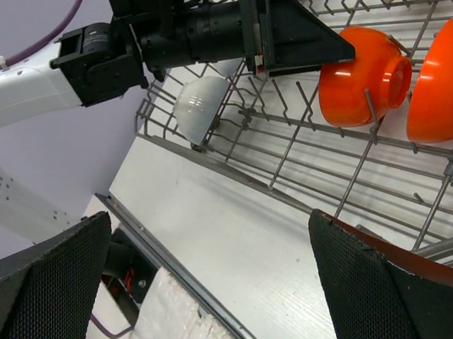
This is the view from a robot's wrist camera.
Q: Along the direction of approach, how far does the dish rack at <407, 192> lie ahead of the tips? Report lengths in meters.
A: 0.124 m
Q: What is the current distance between the fingertips and the orange bowl at <379, 69>? Report lengths in meters.
A: 0.255 m
Q: What lateral offset do the fingertips have to make up to be aligned with the dish rack? Report lengths in meters.
A: Right 0.209 m
